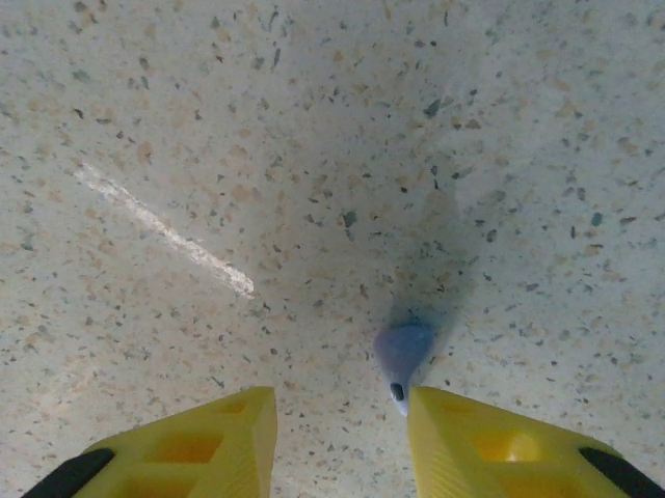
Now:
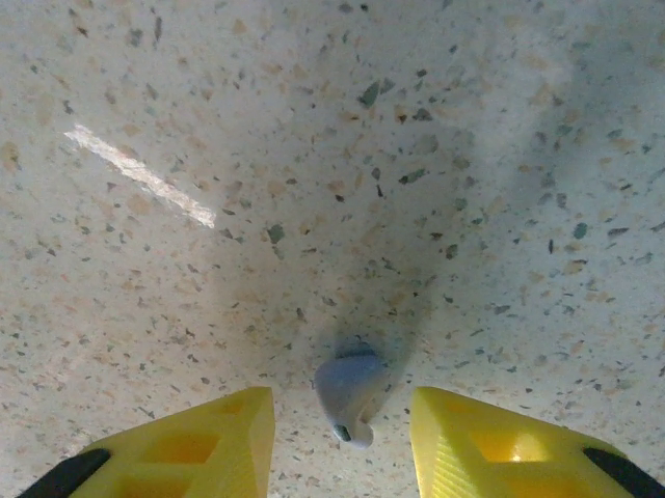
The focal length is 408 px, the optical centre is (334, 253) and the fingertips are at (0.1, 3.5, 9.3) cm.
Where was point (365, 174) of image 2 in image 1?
[425, 171]
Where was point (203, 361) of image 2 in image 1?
[274, 333]
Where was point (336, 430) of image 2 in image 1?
[383, 400]
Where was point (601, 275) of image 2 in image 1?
[614, 258]
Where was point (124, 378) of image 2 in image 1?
[203, 348]
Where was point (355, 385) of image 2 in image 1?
[404, 357]
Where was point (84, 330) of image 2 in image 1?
[176, 303]
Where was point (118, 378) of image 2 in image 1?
[198, 348]
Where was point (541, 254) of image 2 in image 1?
[565, 239]
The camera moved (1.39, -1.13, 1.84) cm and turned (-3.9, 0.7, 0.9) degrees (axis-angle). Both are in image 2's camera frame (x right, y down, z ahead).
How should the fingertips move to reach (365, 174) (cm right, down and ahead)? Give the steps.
In image 1: (425, 171)
Lens distortion: small
Without the rotation = (425, 171) rotated by (3.9, -0.7, -0.9) degrees = (420, 141)
Disparity in x = 420 - 365 = 55 px
Pixels from centre = 420 - 334 = 86 px
Depth = (focal length × move right - pixels from centre × move ahead) / disparity = (408 × 1.39 - 86 × 1.84) / 55 = (567.12 - 158.24) / 55 = 408.88 / 55 = 7.4 cm
Right of the camera = (x - centre x) × depth / focal length = (365 - 334) × 7.4 / 408 = 0.6 cm
Down from the camera = (y - centre y) × depth / focal length = (174 - 253) × 7.4 / 408 = -1.4 cm
Offset = (right, down, depth) - fingertips = (0.6, -1.4, 7.4) - (0.1, 3.5, 9.3) = (0.5, -4.9, -1.9) cm
Is that point where the fingertips would close? no
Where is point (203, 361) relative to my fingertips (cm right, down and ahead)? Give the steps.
In image 1: (274, 333)
Lens distortion: small
Without the rotation = (274, 333) rotated by (3.9, -0.7, -0.9) degrees = (271, 306)
Disparity in x = 271 - 203 = 68 px
Pixels from centre = 271 - 334 = -63 px
Depth = (focal length × move right - pixels from centre × move ahead) / disparity = (408 × 1.39 - (-63) × 1.84) / 68 = (567.12 - (-115.92)) / 68 = 683.04 / 68 = 10.0 cm
Right of the camera = (x - centre x) × depth / focal length = (203 - 334) × 10.0 / 408 = -3.2 cm
Down from the camera = (y - centre y) × depth / focal length = (361 - 253) × 10.0 / 408 = 2.6 cm
Offset = (right, down, depth) - fingertips = (-3.2, 2.6, 10.0) - (0.1, 3.5, 9.3) = (-3.3, -0.9, 0.7) cm
Is that point where the fingertips would close? maybe
